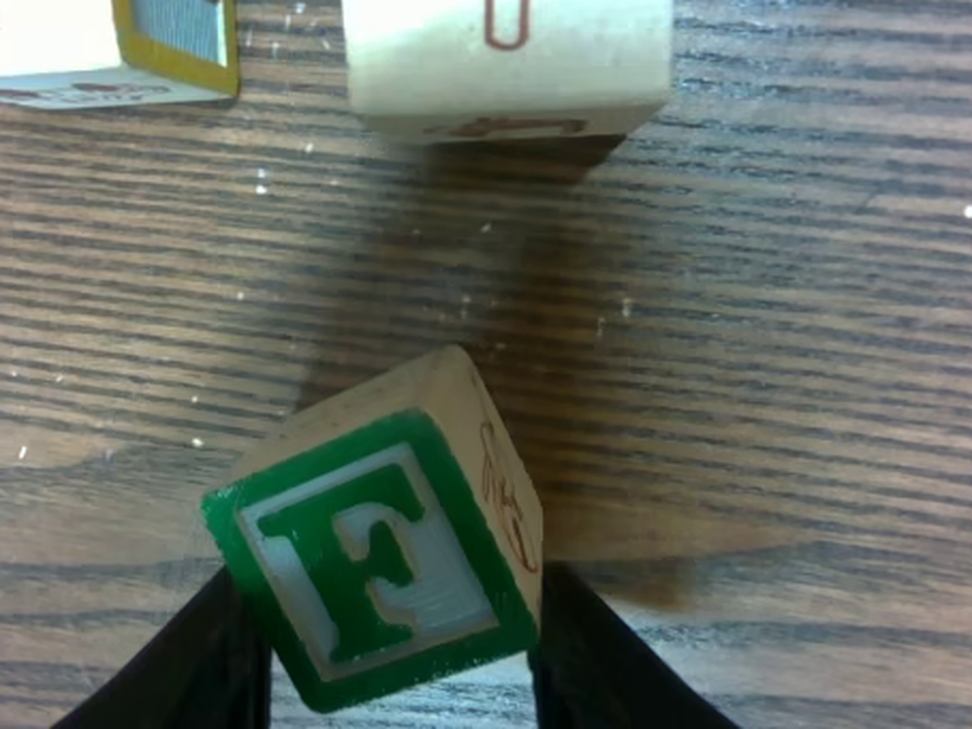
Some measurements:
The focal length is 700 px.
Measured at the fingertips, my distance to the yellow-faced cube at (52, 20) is 3.2 inches.
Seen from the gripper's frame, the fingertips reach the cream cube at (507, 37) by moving 0.3 inches to the right, 2.8 inches up and 0.1 inches back.
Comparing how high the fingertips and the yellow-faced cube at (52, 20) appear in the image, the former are lower.
